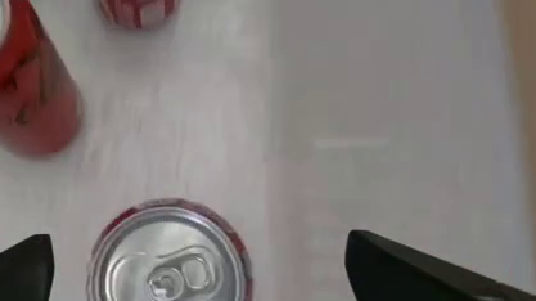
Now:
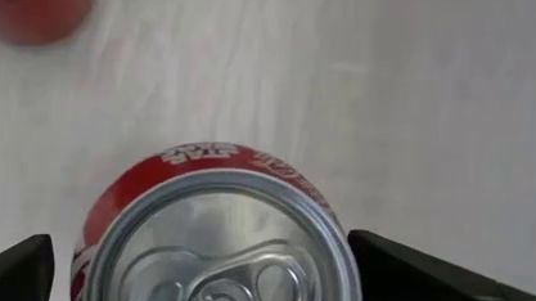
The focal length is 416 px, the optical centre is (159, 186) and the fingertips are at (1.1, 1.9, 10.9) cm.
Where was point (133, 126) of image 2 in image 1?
[114, 203]
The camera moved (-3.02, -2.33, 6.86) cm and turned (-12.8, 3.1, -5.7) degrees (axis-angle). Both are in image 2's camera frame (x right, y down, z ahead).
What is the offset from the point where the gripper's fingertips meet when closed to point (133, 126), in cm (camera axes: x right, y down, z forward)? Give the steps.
Same point in image 1: (114, 203)
Lens distortion: small
Corrected for the turn = (114, 203) rotated by (12.8, -3.1, 5.7) degrees = (93, 103)
Disparity in x = 93 - 133 = -40 px
Pixels from centre = 93 - 159 = -66 px
Depth = (focal length × move right - pixels from centre × move ahead) / disparity = (416 × (-3.02) - (-66) × 6.86) / (-40) = (-1256.32 - (-452.76)) / (-40) = -803.56 / (-40) = 20.1 cm
Right of the camera = (x - centre x) × depth / focal length = (133 - 159) × 20.1 / 416 = -1.3 cm
Down from the camera = (y - centre y) × depth / focal length = (126 - 186) × 20.1 / 416 = -2.9 cm
Offset = (right, down, depth) - fingertips = (-1.3, -2.9, 20.1) - (1.1, 1.9, 10.9) = (-2.4, -4.8, 9.2) cm
Would the fingertips close on that exact spot? no
